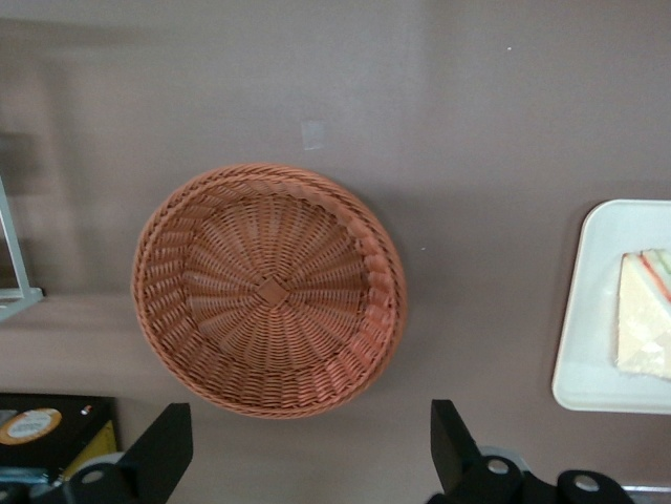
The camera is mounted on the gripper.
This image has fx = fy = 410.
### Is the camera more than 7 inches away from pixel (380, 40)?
yes

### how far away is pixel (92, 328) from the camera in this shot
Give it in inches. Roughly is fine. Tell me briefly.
In this image, the depth of pixel (92, 328) is roughly 21 inches.

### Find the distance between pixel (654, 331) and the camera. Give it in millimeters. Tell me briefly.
Measured from the camera, pixel (654, 331) is 448 millimeters away.

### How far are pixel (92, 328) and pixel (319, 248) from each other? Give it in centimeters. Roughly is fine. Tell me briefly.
Measured point to point, pixel (92, 328) and pixel (319, 248) are 32 centimeters apart.

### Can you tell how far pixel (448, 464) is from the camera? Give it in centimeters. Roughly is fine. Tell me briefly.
In camera coordinates, pixel (448, 464) has a depth of 12 centimeters.

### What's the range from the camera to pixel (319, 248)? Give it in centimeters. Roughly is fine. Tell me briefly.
The z-distance from the camera to pixel (319, 248) is 46 centimeters.

